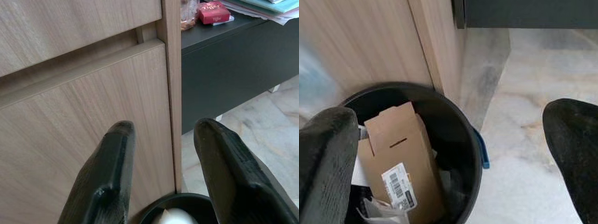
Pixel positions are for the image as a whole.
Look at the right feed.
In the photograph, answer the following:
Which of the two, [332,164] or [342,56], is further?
[342,56]

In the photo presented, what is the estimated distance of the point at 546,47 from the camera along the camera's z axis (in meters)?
0.898

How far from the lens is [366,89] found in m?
0.584

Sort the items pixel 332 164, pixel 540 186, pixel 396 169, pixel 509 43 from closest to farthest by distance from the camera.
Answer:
pixel 332 164 → pixel 396 169 → pixel 540 186 → pixel 509 43

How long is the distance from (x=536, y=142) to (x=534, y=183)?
10.2cm

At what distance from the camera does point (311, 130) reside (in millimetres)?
74

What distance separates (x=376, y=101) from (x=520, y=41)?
19.55 inches

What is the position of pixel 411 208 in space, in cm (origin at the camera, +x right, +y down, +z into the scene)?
(-7.4, 18.8, 62.2)

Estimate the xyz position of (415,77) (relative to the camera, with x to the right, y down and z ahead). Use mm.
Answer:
(-61, -61, 559)

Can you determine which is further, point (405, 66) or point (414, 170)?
point (414, 170)

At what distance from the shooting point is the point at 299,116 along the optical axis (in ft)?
2.936

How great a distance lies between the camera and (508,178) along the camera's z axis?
77.0 centimetres

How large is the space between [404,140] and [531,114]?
0.372 metres

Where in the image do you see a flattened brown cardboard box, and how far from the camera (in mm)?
[407, 164], 623 mm

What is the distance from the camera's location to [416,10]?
0.372 m

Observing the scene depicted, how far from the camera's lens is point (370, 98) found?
588 millimetres

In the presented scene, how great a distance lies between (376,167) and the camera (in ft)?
1.971

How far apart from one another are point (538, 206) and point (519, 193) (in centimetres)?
4.8
